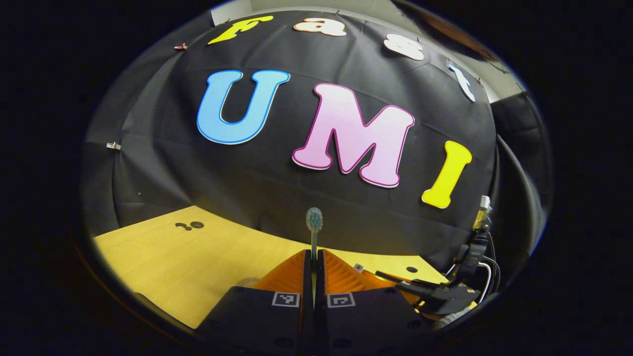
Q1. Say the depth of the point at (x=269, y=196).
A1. Measured from the camera, the point at (x=269, y=196) is 50.7 centimetres away.

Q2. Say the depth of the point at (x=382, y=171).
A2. The range from the camera to the point at (x=382, y=171) is 47.5 centimetres.

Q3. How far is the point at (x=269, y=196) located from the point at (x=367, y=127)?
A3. The estimated distance from the point at (x=367, y=127) to the point at (x=269, y=196) is 40.2 centimetres.

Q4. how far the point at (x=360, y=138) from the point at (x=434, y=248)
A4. The distance of the point at (x=360, y=138) from the point at (x=434, y=248) is about 69.2 centimetres.

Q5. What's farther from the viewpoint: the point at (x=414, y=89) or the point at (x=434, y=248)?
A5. Comparing the point at (x=434, y=248) and the point at (x=414, y=89), the more distant object is the point at (x=434, y=248).

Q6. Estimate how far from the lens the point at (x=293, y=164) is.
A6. The point at (x=293, y=164) lies at roughly 47.3 centimetres from the camera.

